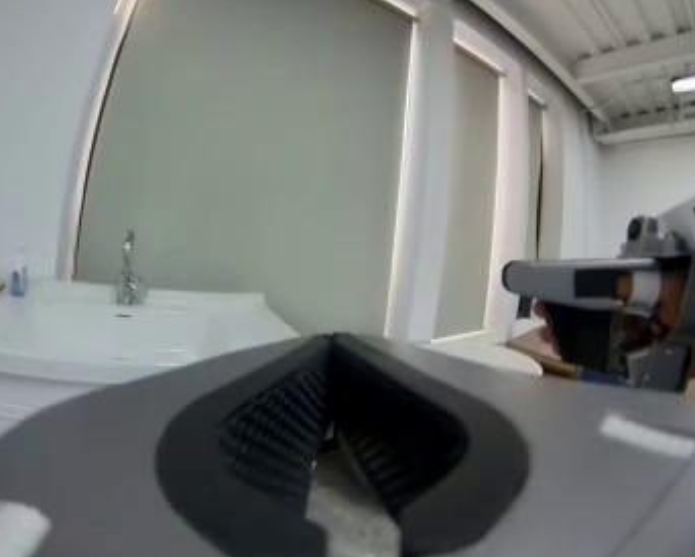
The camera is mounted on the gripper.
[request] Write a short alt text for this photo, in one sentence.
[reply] A wide-angle view past dark gripper fingers toward a white sink with a chrome faucet, with another gripper device at the right.
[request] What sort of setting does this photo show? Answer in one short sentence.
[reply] It shows a bright indoor room with white walls and tall windows covered by blinds.
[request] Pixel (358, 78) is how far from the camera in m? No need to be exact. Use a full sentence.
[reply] From the lens, pixel (358, 78) is about 1.4 m away.
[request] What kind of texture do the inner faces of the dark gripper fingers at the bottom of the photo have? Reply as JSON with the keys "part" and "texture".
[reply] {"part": "inner faces of the gripper fingers", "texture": "ridged"}
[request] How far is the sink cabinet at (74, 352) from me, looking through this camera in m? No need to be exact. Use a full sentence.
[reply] Along the camera's viewing axis, the sink cabinet at (74, 352) is 0.7 m out.
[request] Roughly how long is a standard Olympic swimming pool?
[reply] 50 metres
